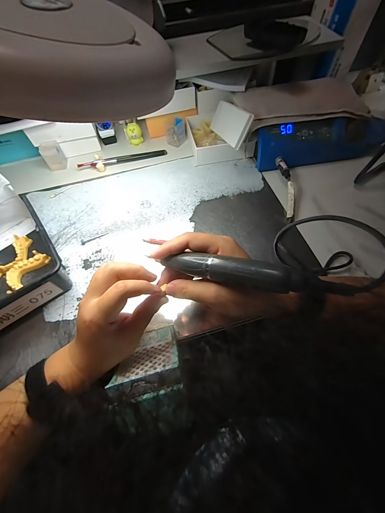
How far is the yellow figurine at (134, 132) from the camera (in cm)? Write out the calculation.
Edges: (131, 122), (136, 145)
True size ~ 5.6 cm
Size in the image = sqrt((136 - 131)**2 + (145 - 122)**2) = 24 px
Focal length ~ 230 px
Depth = focal length * true size / size in the image = 230 * 5.6 / 24 = 53.7 cm
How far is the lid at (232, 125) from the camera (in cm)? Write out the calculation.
Edges: (242, 109), (226, 142)
True size ~ 7.4 cm
Size in the image = sqrt((242 - 226)**2 + (142 - 109)**2) = 37 px
Depth = focal length * true size / size in the image = 230 * 7.4 / 37 = 46.0 cm
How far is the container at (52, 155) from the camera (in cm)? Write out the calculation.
Edges: (45, 142), (61, 170)
True size ~ 6.9 cm
Size in the image = sqrt((61 - 45)**2 + (170 - 142)**2) = 32 px
Depth = focal length * true size / size in the image = 230 * 6.9 / 32 = 49.6 cm
